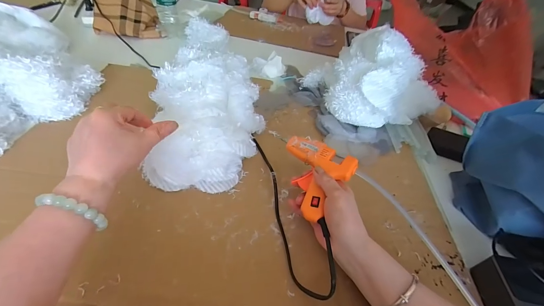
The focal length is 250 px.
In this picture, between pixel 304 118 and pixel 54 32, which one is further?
pixel 54 32

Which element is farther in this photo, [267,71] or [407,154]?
[267,71]

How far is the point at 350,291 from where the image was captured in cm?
31.4

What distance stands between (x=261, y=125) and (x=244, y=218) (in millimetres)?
210

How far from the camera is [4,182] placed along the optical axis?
1.283 feet

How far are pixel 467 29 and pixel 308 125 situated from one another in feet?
2.049

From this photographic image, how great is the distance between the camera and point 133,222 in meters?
0.346

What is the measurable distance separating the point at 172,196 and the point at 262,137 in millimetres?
206

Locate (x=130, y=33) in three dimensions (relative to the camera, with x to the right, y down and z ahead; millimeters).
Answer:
(-440, -371, 780)

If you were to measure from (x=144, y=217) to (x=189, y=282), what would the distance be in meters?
0.115

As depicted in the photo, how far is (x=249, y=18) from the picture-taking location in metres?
1.031

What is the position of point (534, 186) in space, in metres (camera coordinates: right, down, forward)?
(0.342, 0.043, 0.326)

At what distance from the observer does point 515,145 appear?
0.336 m

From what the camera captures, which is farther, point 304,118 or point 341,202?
point 304,118

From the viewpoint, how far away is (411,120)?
1.867ft

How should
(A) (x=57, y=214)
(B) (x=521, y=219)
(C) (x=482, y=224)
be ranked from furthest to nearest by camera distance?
(C) (x=482, y=224) → (B) (x=521, y=219) → (A) (x=57, y=214)

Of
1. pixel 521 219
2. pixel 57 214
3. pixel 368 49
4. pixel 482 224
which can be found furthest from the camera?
pixel 368 49

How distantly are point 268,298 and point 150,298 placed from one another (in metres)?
0.138

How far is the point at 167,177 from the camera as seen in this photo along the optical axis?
15.51 inches

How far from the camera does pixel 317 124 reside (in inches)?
21.84

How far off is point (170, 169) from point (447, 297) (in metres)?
0.429

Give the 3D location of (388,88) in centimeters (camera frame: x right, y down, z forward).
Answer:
(24.5, -13.6, 52.6)

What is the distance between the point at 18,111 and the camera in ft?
1.519
